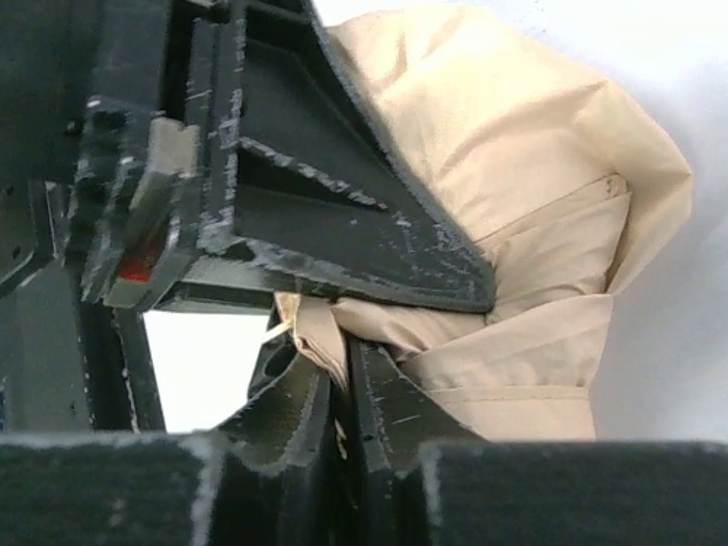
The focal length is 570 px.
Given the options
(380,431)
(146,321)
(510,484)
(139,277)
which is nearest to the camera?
(510,484)

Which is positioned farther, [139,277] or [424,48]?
[424,48]

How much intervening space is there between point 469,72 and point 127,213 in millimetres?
92

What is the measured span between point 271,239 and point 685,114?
0.14 m

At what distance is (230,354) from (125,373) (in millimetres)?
67

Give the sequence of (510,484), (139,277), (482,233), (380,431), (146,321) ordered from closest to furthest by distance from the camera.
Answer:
(510,484), (380,431), (139,277), (482,233), (146,321)

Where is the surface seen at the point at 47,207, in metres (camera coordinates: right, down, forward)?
(-0.172, -0.036, 0.299)

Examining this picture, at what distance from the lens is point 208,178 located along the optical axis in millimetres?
103

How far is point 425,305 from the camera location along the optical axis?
0.442ft

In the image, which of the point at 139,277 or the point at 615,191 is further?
the point at 615,191

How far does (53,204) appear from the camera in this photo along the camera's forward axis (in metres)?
0.30

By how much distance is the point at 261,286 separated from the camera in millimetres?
122

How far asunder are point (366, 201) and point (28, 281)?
0.24 m

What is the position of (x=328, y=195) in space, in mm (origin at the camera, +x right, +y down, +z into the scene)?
(-8, -17, 123)

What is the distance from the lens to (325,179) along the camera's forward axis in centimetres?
12.2

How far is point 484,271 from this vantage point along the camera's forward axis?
0.14 meters

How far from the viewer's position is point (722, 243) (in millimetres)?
167

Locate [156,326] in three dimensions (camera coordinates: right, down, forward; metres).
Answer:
(-0.094, 0.024, 0.252)

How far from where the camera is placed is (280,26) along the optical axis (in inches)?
5.13

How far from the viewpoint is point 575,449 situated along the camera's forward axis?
34 mm

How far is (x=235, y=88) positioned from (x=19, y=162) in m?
0.05

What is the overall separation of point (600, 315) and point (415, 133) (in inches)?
2.59

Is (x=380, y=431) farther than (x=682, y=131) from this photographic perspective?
No
